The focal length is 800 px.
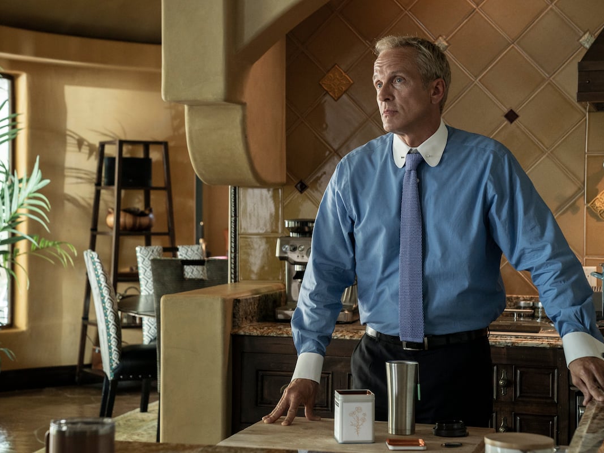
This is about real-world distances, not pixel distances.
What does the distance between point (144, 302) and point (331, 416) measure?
2608 millimetres

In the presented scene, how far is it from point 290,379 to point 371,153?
109cm

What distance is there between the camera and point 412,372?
58.6 inches

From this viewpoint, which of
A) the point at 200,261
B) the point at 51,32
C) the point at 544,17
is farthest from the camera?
the point at 51,32

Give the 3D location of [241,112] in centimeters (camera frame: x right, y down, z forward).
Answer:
(-22, -41, 292)

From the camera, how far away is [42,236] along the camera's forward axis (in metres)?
6.30

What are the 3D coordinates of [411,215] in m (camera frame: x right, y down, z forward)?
(0.27, -0.03, 2.01)

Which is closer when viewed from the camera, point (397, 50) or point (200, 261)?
point (397, 50)

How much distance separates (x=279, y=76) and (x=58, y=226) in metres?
3.59

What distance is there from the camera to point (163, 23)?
2.84 metres

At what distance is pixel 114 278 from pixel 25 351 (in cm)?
86

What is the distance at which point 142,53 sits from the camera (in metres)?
6.51

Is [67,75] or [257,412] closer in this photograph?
[257,412]

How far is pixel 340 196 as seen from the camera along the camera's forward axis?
2122 mm

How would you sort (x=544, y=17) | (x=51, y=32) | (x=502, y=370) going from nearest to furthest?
(x=502, y=370)
(x=544, y=17)
(x=51, y=32)

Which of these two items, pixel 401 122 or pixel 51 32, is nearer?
pixel 401 122

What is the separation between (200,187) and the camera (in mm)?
7302

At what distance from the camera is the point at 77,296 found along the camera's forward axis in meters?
6.45

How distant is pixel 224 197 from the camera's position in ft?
25.1

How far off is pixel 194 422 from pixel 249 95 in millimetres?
1210

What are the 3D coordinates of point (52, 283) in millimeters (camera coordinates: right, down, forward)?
(-1950, 445, 6327)

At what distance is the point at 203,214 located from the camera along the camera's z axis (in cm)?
754

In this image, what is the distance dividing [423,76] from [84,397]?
452 cm
